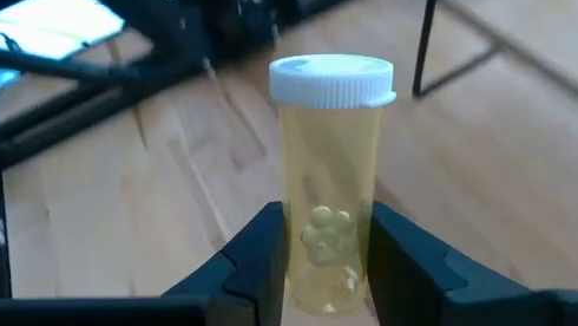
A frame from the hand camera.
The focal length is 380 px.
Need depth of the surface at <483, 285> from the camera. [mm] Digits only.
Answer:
62
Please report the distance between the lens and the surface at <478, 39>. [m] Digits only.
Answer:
0.486
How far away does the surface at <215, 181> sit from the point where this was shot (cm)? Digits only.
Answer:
44.1
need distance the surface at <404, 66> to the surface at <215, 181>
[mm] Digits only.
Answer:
276
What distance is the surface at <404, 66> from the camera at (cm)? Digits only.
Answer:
48.4
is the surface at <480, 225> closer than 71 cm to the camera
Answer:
Yes.
